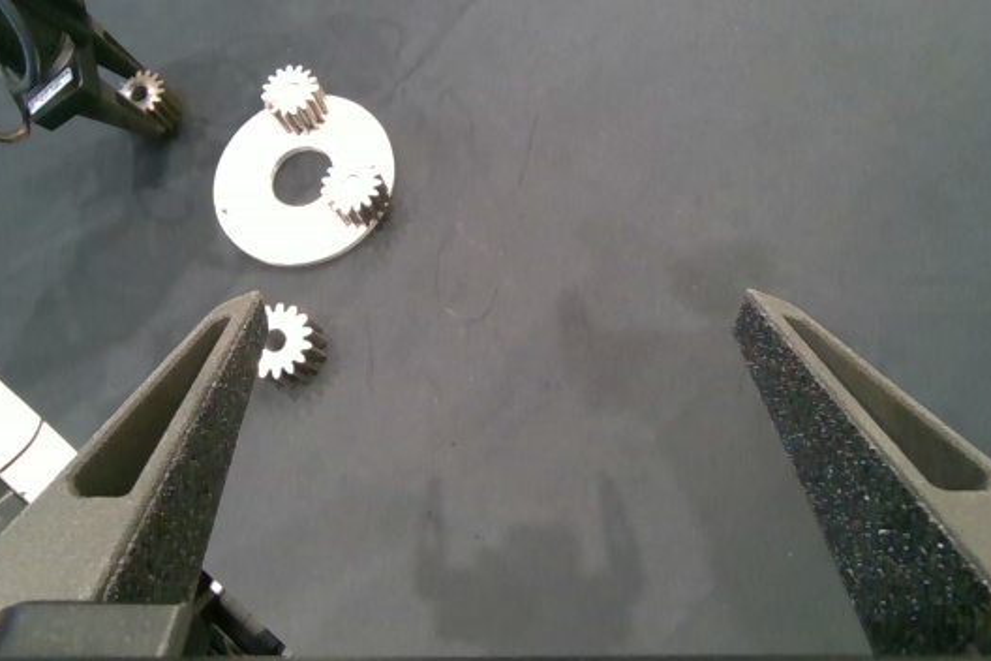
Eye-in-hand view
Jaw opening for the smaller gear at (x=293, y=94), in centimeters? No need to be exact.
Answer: 5
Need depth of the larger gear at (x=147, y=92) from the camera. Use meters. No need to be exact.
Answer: 0.47
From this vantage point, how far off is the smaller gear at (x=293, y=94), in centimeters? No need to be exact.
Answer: 44
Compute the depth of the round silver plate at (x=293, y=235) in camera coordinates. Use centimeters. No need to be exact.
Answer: 44
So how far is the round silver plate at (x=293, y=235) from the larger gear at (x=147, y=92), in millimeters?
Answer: 168
